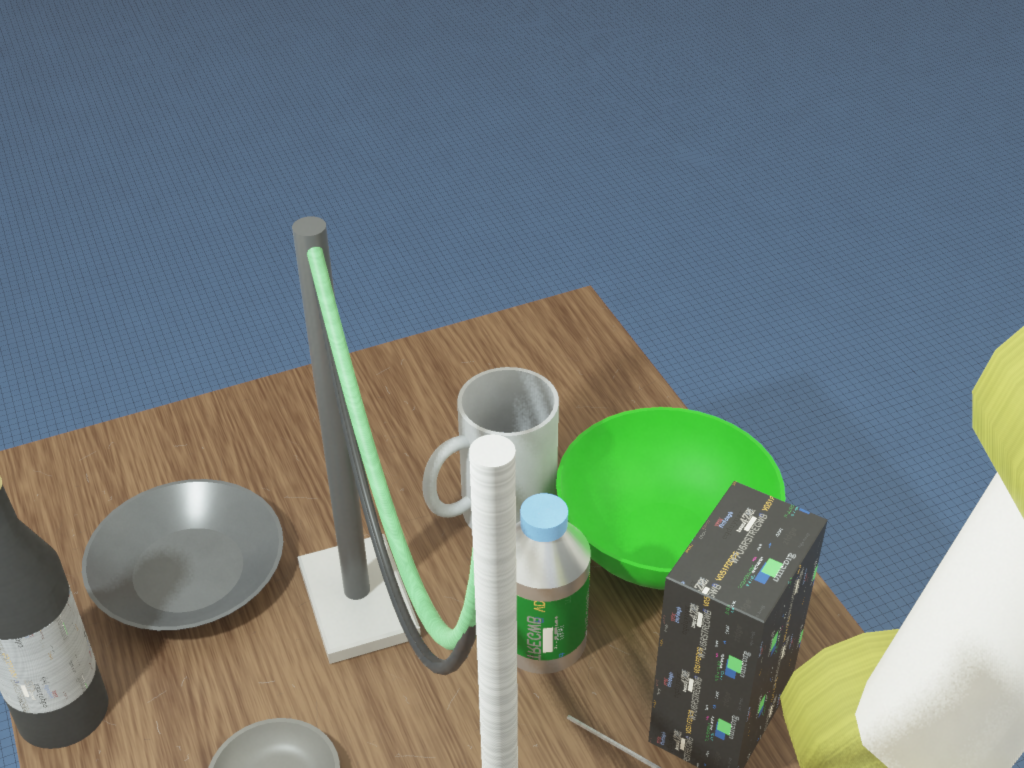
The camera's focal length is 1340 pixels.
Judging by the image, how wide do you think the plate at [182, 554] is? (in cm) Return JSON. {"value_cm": 14.2}
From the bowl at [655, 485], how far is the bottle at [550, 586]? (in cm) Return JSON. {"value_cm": 20.6}
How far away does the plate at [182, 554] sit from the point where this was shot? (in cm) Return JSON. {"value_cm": 99.2}
